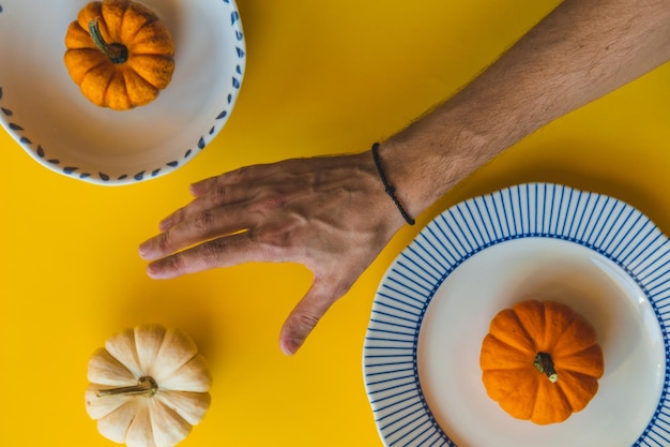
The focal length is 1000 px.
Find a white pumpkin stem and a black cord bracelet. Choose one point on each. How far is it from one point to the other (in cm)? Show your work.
White pumpkin stem: pixel (135, 389), depth ≈ 69.8 cm
Black cord bracelet: pixel (390, 187), depth ≈ 67.1 cm
Gap in the image plane ≈ 22.5 cm
Depth gap = 69.8 - 67.1 = 2.7 cm
Distance = sqrt(gap in the image plane^2 + depth gap^2) = sqrt(22.5^2 + 2.7^2) = 22.7 cm
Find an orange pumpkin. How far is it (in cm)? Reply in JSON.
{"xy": [541, 361], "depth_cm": 66.8}
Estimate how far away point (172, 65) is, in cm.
68.7
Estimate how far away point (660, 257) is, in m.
0.687
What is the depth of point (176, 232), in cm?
67.7
